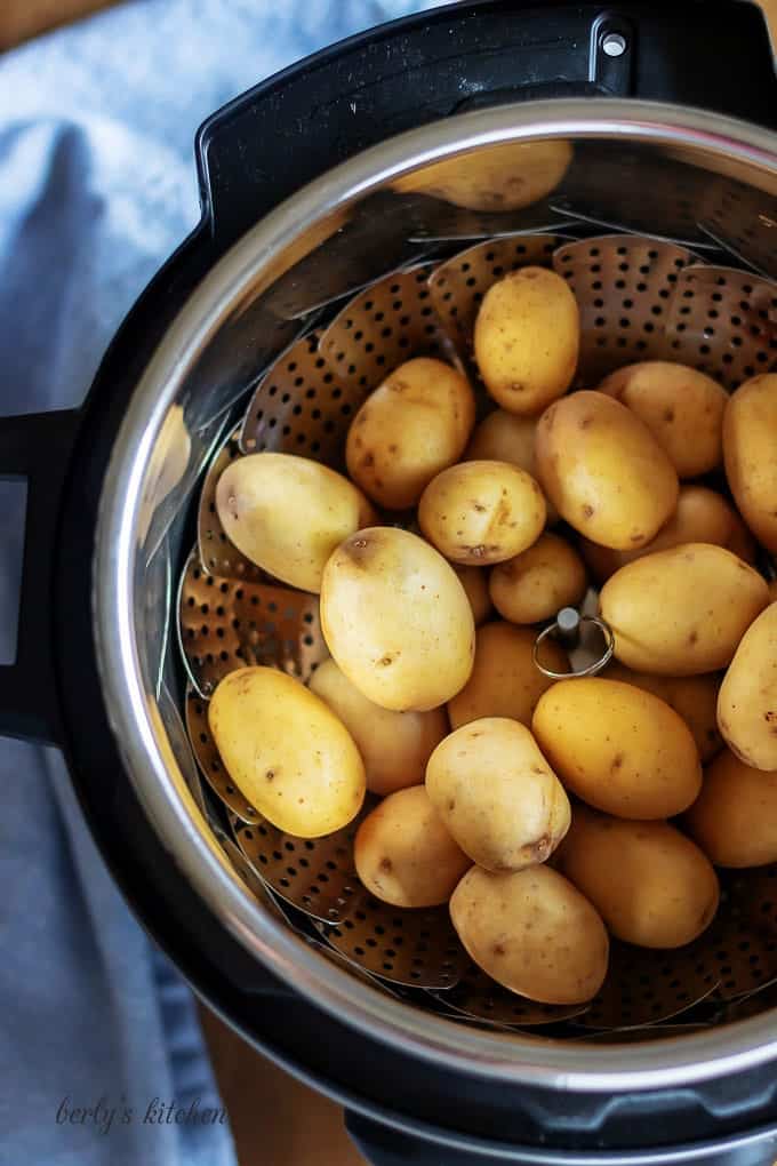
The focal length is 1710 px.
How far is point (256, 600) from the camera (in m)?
0.51
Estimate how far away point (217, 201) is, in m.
0.47
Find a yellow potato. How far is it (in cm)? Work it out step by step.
Pixel: (398, 620)
Edge pixels: (360, 530), (434, 705)
Apparent span = sqrt((434 - 360)**2 + (705 - 530)**2) = 190 px
Actual span ~ 5.1 cm
Distance from the camera = focal length * actual span / apparent span = 1710 * 5.1 / 190 = 45.9 cm
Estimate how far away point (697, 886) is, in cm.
46.0
